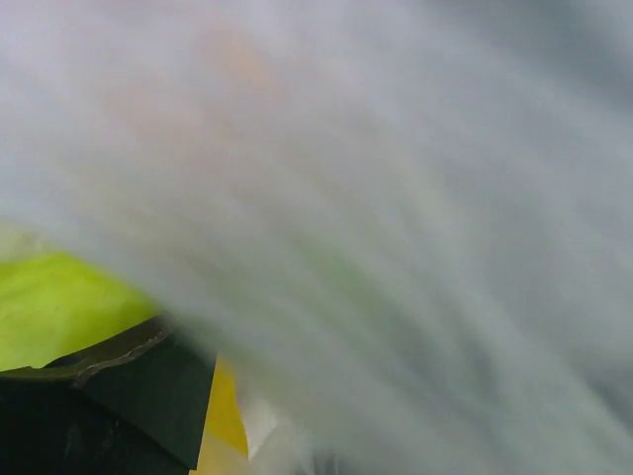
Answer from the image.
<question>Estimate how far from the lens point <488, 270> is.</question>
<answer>265mm</answer>
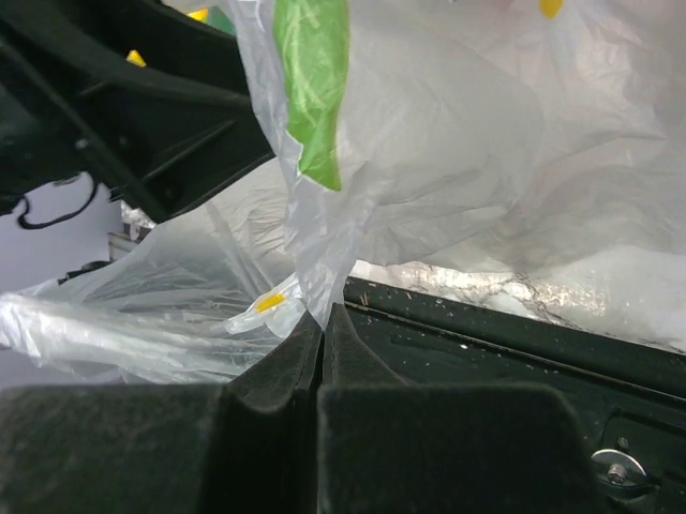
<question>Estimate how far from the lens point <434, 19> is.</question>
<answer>289mm</answer>
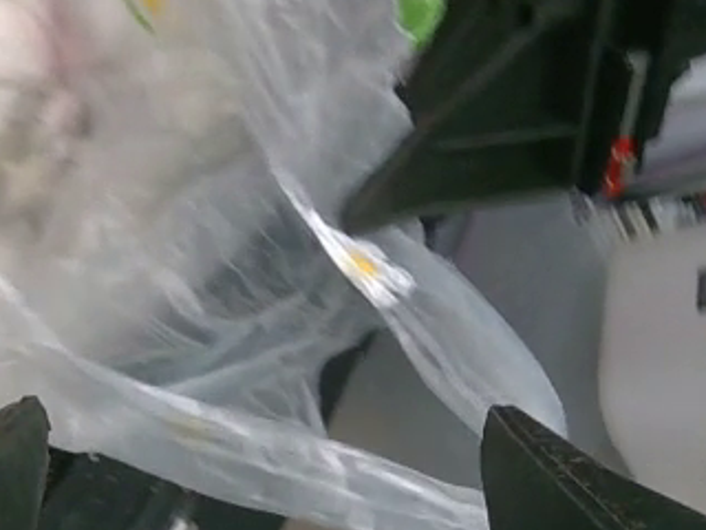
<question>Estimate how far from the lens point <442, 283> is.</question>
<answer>281mm</answer>
